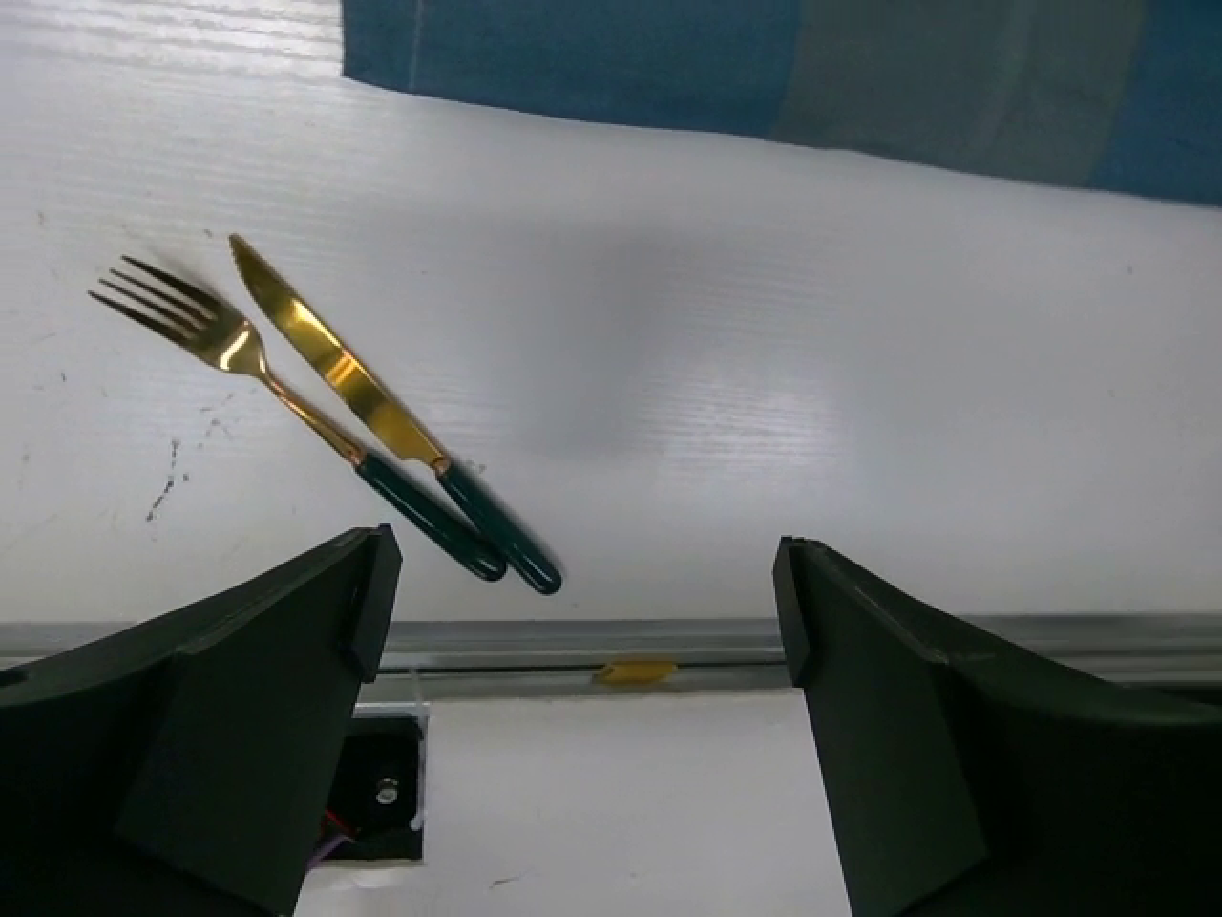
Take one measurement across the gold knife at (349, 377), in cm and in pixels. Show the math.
True span ≈ 19.0 cm
Endpoints: (234, 257), (554, 590)
Span in pixels = √((554 - 234)² + (590 - 257)²) = 462 px
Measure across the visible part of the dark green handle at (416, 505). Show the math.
True span ≈ 7.9 cm
Endpoints: (364, 463), (503, 576)
Span in pixels = √((503 - 364)² + (576 - 463)²) = 179 px
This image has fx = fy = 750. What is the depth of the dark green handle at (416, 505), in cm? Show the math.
Distance = focal length · true span / span in pixels = 750 · 7.9 / 179 = 33.1 cm
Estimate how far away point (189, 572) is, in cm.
32.1
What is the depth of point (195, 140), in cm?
24.8
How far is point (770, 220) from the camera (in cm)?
29.5
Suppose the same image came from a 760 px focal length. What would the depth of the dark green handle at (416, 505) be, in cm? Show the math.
Distance = focal length · true span / span in pixels = 760 · 7.9 / 179 = 33.5 cm
